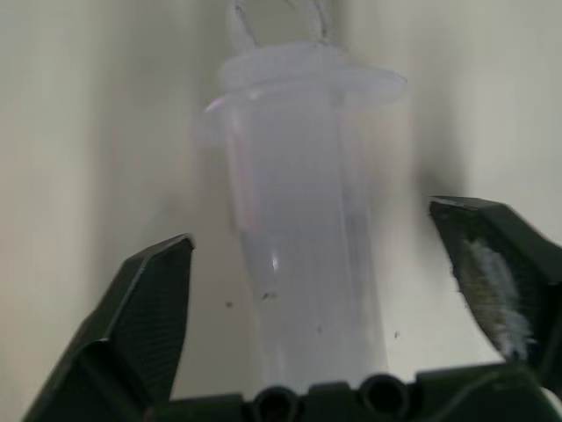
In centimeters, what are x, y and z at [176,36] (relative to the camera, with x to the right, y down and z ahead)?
(-3.4, -5.9, 11.6)

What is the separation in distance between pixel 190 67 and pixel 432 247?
97 mm

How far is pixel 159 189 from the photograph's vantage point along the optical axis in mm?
118

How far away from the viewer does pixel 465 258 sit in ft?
0.268

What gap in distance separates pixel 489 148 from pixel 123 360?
111 mm

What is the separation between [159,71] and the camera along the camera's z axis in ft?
0.386

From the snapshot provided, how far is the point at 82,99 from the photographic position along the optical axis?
12.3 centimetres

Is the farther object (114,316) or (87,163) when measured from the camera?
(87,163)

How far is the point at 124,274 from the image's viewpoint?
0.242 ft

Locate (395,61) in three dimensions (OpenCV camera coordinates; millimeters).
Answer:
(37, -46, 107)

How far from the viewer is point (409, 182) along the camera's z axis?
0.351 feet

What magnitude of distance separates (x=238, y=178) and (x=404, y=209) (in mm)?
52

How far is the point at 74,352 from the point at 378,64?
10.8 centimetres

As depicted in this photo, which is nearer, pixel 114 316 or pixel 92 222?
pixel 114 316

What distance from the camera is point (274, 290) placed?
0.094 m

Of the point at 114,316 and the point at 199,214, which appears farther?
the point at 199,214

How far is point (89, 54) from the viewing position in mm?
122
